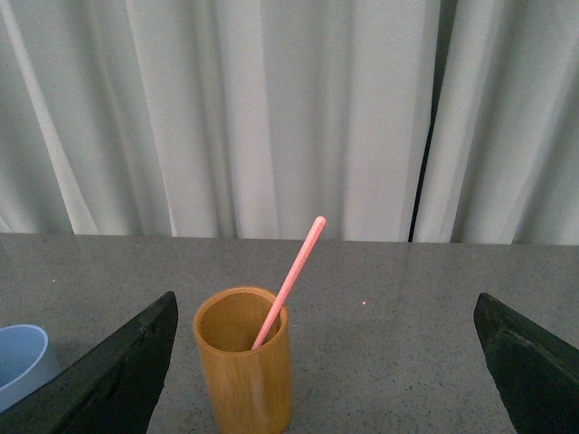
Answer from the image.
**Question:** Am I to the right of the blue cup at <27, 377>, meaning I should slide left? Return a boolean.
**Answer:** true

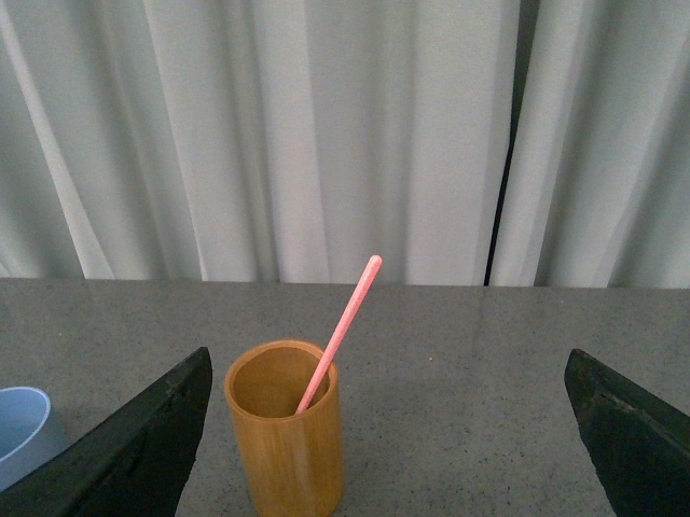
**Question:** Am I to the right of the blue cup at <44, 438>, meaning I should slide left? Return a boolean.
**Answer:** true

